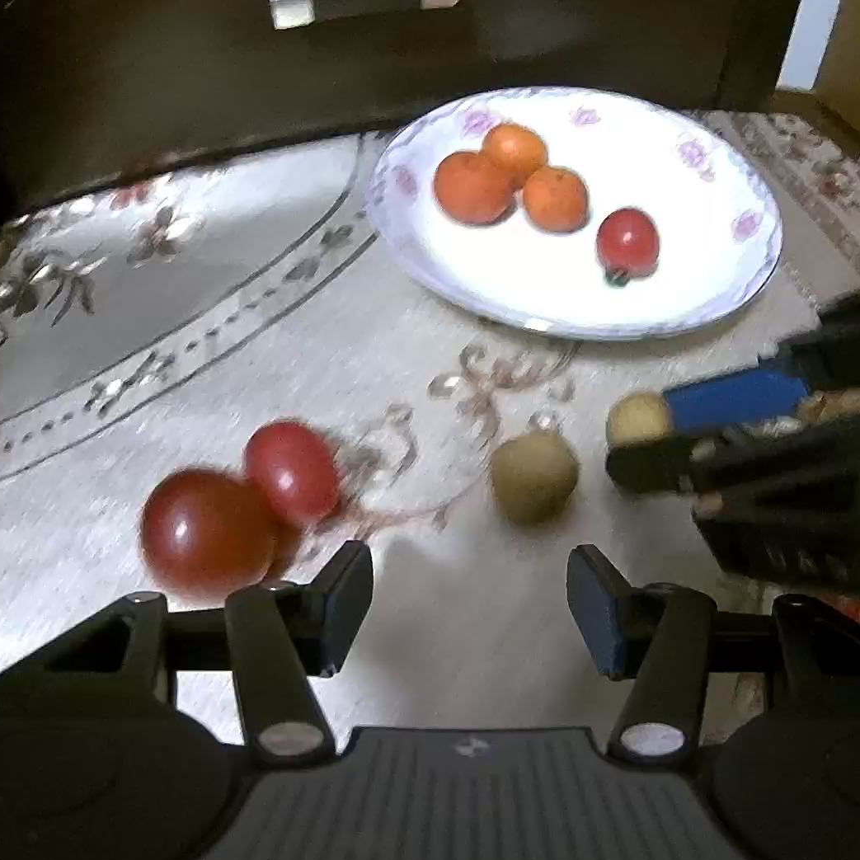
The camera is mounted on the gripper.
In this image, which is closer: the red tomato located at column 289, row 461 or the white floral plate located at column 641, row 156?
The closer one is the red tomato.
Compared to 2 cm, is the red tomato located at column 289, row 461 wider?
Yes
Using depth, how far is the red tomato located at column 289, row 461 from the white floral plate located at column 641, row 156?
approx 233 mm
